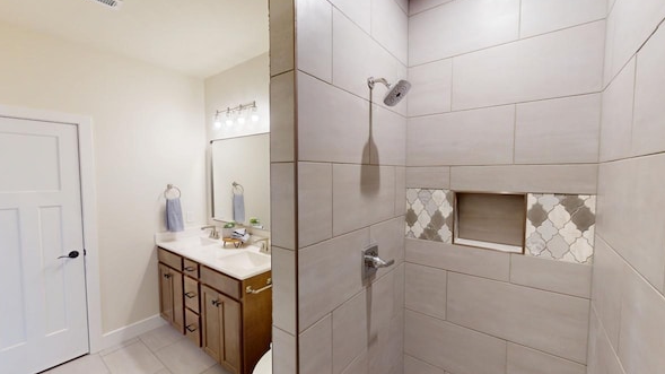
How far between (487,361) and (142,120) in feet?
10.4

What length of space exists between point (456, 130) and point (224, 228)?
2.22 metres

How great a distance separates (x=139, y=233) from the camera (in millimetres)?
2494

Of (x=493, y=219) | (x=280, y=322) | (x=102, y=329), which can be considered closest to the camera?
(x=280, y=322)

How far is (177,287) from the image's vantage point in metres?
2.35

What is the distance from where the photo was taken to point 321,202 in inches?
34.1

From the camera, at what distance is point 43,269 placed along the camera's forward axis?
6.66 ft

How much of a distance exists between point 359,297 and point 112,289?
2.50 m

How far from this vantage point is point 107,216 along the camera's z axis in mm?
2319

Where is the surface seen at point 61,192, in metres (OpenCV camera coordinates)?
(-2.15, 0.05, 2.09)

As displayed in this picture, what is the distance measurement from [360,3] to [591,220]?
47.9 inches

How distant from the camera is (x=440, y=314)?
1315 mm

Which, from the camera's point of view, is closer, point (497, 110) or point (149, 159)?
point (497, 110)

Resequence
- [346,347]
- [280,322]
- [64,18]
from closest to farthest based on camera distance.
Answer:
1. [280,322]
2. [346,347]
3. [64,18]

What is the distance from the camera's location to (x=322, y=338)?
875 millimetres

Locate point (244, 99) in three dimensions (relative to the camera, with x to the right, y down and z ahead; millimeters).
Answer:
(-842, -831, 2514)

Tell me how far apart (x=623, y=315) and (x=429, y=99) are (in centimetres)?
105

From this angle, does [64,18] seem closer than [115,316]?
Yes

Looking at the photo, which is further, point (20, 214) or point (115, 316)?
point (115, 316)

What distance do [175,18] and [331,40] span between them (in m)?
1.56

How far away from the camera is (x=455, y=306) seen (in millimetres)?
1272

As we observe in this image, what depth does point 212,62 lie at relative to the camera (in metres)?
2.49

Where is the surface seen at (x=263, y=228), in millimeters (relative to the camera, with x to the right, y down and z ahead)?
(-636, 388, 2418)
